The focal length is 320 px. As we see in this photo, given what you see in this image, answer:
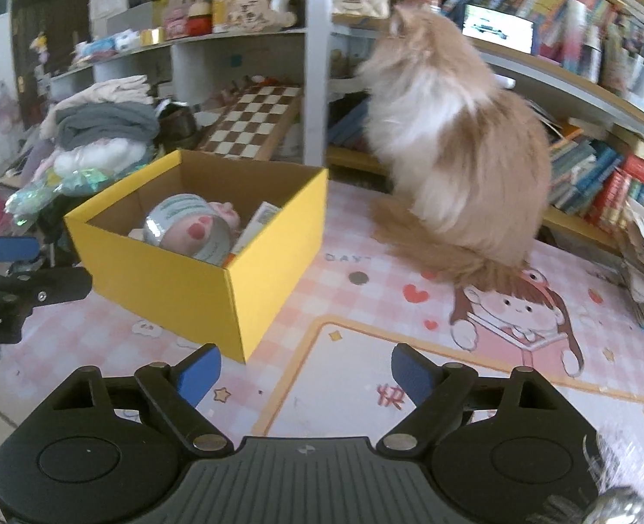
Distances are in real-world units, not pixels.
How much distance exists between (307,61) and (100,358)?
22.33 inches

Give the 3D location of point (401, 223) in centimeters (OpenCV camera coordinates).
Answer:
(11.6, -5.5, 45.7)

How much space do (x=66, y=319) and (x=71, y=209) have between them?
0.898ft

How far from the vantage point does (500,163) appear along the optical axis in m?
0.352

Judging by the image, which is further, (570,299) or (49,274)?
(570,299)

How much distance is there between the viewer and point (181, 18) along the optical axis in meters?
0.585

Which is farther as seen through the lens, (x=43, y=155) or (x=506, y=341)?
(x=43, y=155)

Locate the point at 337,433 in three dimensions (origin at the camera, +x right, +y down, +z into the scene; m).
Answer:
(0.015, 0.144, 0.246)

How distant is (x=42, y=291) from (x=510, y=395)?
19.2 centimetres

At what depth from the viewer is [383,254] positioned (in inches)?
17.76

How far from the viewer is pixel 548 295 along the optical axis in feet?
1.325

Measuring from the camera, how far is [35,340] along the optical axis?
10.73 inches

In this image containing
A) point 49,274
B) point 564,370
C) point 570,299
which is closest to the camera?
point 49,274

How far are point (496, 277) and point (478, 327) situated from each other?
9.7 centimetres

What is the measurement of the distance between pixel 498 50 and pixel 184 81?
0.744m

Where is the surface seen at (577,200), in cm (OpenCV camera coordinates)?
(56.0, -13.8, 53.2)

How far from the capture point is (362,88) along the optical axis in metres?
0.554

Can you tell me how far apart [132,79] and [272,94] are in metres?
0.303

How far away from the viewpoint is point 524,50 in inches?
15.59

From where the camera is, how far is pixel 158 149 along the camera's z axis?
57.6 cm

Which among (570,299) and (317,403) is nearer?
(317,403)

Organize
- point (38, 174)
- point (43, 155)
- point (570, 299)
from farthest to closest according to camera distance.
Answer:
point (43, 155) → point (38, 174) → point (570, 299)

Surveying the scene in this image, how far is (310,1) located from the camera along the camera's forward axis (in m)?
0.436
